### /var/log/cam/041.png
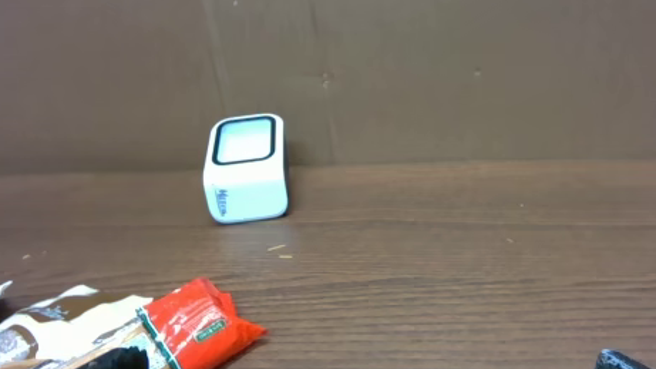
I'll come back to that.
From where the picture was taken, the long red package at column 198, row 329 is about 12.9 inches away.
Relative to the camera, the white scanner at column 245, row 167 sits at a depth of 20.7 inches.
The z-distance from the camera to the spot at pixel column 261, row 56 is 24.7 inches.
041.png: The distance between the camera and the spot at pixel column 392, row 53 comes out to 22.9 inches.
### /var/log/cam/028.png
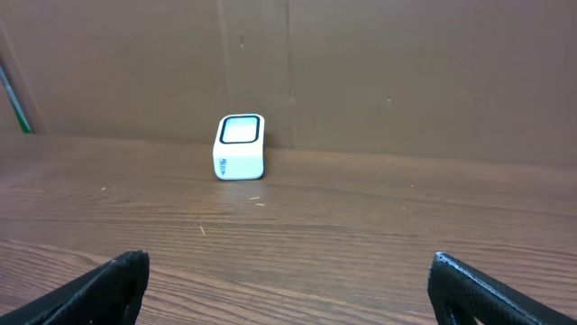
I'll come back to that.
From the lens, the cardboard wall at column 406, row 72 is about 21.4 inches away.
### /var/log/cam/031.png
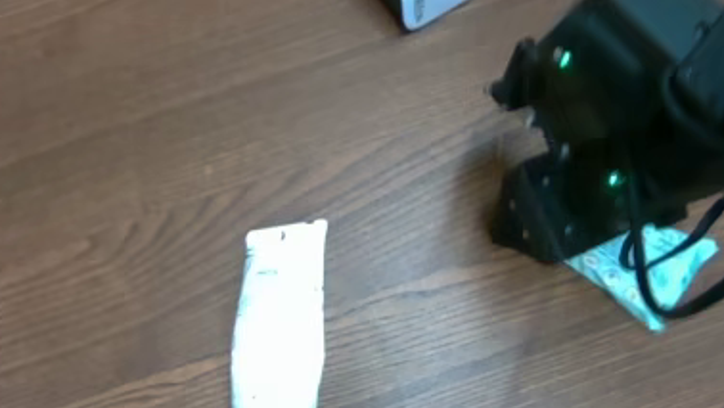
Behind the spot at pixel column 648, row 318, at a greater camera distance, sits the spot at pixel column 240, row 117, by 2.8 inches.
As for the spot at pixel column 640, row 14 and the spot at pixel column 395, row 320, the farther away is the spot at pixel column 395, row 320.
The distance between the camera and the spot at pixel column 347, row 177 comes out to 20.3 inches.
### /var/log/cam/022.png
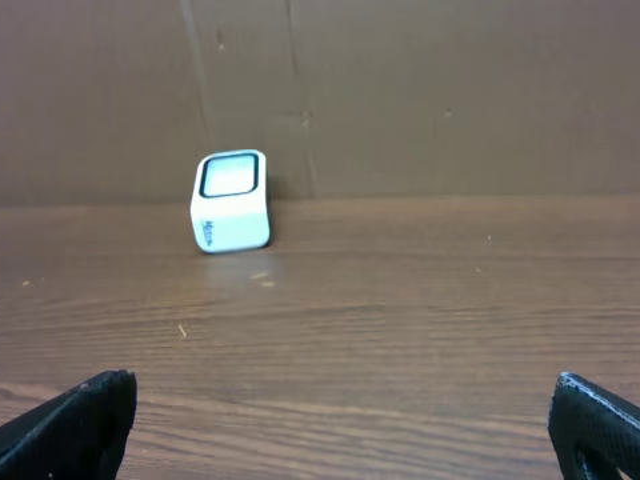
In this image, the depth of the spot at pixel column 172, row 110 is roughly 25.5 inches.
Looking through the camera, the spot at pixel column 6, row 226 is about 27.8 inches away.
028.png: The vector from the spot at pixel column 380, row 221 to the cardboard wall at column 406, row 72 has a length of 11.7 inches.
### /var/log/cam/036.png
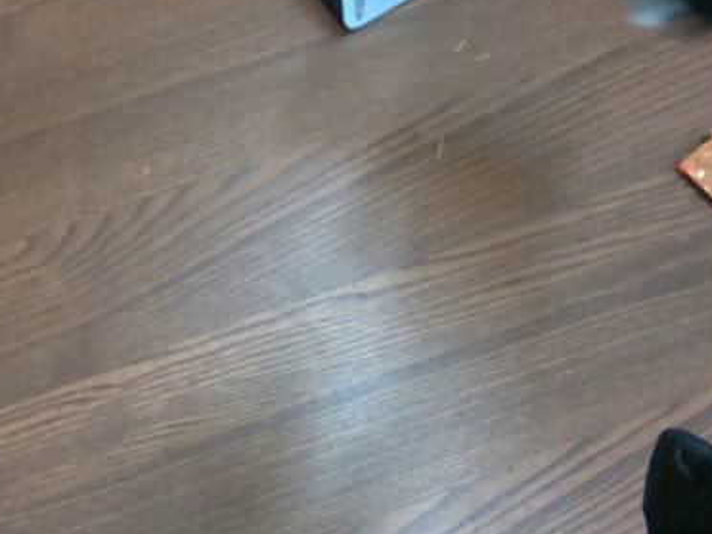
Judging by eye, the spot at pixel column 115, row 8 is 20.9 inches from the camera.
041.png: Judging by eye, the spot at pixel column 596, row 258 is 15.2 inches from the camera.
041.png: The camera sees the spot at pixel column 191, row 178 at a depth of 26.9 inches.
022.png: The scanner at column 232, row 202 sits 20.4 inches from the camera.
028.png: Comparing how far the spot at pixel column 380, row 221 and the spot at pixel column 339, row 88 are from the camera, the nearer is the spot at pixel column 380, row 221.
